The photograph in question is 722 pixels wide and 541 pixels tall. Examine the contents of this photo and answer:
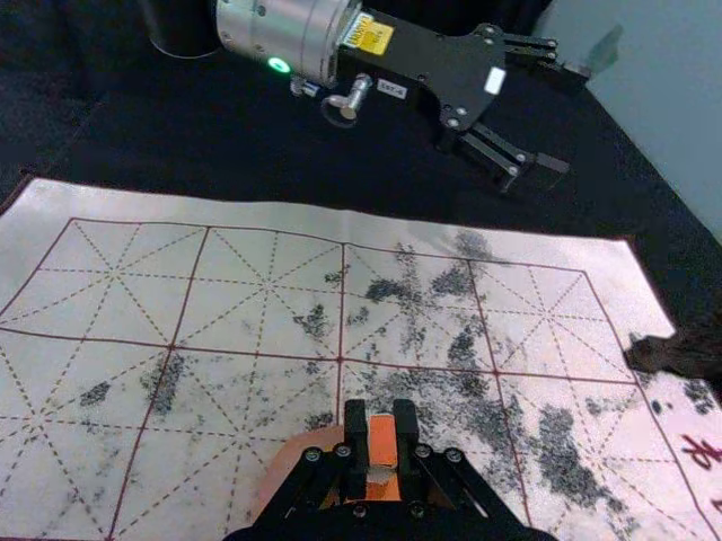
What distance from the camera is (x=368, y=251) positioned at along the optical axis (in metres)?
0.333

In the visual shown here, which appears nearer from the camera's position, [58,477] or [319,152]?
[58,477]

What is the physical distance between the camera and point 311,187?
0.375m

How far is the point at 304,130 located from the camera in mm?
434

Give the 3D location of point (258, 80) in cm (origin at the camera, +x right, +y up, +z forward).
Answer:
(-11.1, 21.2, 49.3)

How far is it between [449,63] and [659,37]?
0.414 m

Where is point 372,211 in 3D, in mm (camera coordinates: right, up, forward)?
(12, 49, 366)

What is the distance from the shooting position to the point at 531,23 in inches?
30.94

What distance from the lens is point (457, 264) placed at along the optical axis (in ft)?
1.113

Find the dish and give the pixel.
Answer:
(289, 459)

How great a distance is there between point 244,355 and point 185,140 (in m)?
0.233

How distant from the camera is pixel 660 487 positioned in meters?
0.242

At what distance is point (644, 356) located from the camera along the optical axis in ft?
0.944

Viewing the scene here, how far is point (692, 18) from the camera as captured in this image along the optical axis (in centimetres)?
46.7

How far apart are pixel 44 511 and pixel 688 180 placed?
0.574 meters

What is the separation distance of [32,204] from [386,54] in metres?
0.271

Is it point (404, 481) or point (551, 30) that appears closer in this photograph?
point (404, 481)
